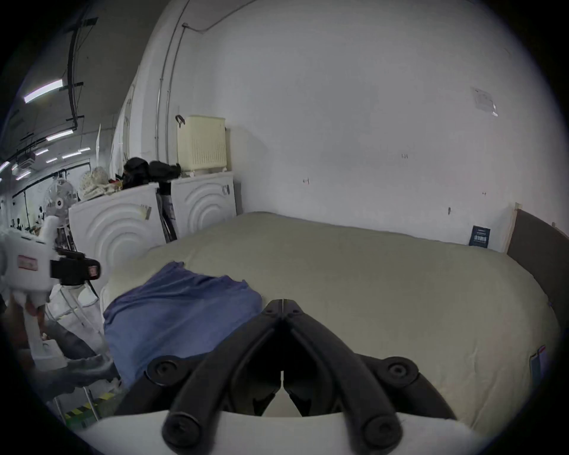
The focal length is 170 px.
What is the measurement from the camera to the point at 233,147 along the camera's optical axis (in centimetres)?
137.1

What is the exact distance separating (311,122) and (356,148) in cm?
35.2

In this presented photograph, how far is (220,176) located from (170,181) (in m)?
0.415

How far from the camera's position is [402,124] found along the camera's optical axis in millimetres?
706

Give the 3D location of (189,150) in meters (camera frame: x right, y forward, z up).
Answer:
(-0.712, 1.051, 0.584)

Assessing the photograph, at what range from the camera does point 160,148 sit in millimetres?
1351

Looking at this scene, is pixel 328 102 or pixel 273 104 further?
pixel 273 104

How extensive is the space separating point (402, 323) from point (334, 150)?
988 millimetres

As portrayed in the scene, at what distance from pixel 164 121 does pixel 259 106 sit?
113.5 cm

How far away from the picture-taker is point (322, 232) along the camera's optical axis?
91.3 cm

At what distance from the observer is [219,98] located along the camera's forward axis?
1.278 metres

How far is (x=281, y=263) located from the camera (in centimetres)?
60.9

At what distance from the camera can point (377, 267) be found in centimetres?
55.0

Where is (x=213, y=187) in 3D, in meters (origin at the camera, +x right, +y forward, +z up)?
(-0.523, 1.148, 0.300)

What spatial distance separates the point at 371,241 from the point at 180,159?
1489mm

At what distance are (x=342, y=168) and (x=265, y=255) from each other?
73.2 centimetres

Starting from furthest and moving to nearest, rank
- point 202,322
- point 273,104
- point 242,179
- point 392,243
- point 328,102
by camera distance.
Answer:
point 242,179
point 273,104
point 328,102
point 392,243
point 202,322

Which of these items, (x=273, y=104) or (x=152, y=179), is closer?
(x=152, y=179)

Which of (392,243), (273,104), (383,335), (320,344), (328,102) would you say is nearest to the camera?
(320,344)

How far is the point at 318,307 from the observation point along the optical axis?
0.395 metres

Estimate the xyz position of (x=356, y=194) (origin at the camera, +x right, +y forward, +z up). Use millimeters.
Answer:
(452, 993, 209)

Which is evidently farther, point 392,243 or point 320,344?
point 392,243

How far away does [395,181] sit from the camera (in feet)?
2.758
